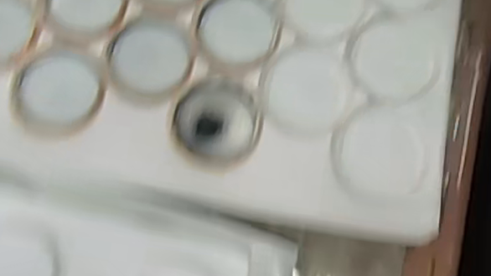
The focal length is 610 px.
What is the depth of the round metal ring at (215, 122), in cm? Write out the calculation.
Endpoints: (171, 122), (259, 122)
True size ≈ 5.0 cm
Apparent size = 259 − 171 = 88 px
Depth = focal length × true size / apparent size = 610 × 5.0 / 88 = 34.7 cm
